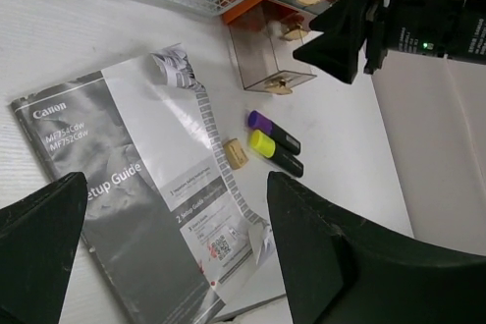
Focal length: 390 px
The answer for where the drawer seen at 265,59 is vertically in the image relative to the small tan block seen at 237,155 is up.
To reach the small tan block seen at 237,155, the booklet seen at 137,201 would have to move horizontally in the image, toward the right.
Measured along the camera's axes, the move that sends the drawer seen at 265,59 to where the booklet seen at 137,201 is comes to 15.6 cm to the left, 17.0 cm down and 19.1 cm back.
